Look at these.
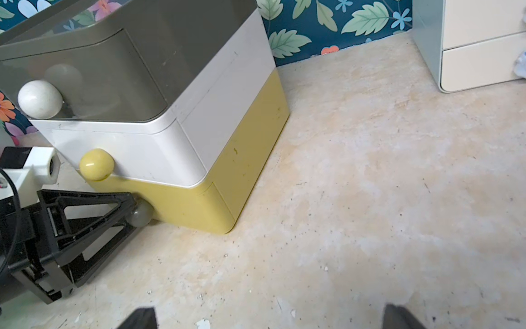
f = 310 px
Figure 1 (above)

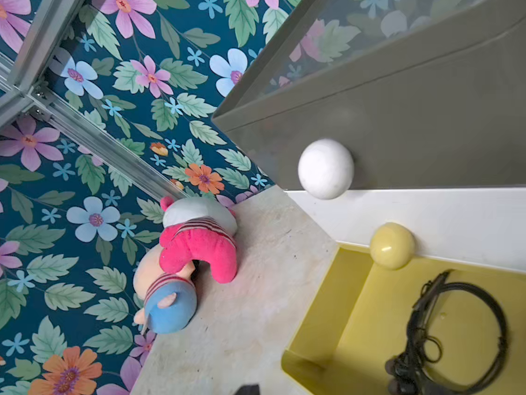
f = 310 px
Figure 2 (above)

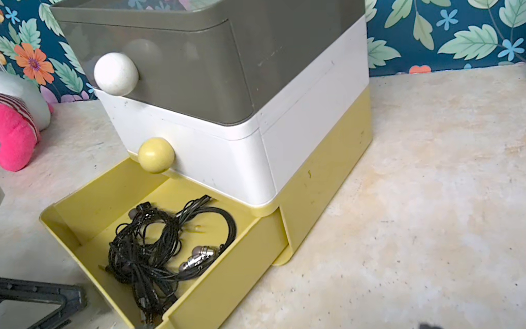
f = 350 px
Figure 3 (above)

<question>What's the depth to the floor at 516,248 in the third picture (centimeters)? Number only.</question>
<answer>27.5</answer>
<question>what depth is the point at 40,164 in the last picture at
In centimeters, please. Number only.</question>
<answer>55.6</answer>
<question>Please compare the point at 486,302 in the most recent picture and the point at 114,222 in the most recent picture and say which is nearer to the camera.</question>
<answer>point at 486,302 in the most recent picture</answer>
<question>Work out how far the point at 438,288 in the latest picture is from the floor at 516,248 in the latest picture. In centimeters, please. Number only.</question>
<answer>7.4</answer>
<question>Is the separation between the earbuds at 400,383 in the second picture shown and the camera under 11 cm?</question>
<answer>no</answer>
